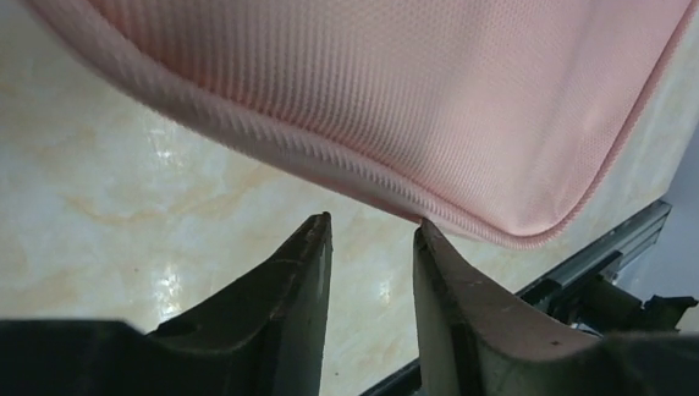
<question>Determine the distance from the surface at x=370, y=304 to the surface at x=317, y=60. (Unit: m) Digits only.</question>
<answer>0.241</answer>
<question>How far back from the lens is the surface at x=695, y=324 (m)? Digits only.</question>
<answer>0.545</answer>
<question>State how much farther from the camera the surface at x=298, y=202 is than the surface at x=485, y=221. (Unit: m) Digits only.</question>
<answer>0.070</answer>
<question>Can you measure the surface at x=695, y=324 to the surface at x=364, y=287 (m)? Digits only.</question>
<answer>0.426</answer>
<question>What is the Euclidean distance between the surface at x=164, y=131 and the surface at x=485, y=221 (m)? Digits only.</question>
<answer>0.115</answer>
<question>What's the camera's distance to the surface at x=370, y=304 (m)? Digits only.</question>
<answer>0.336</answer>
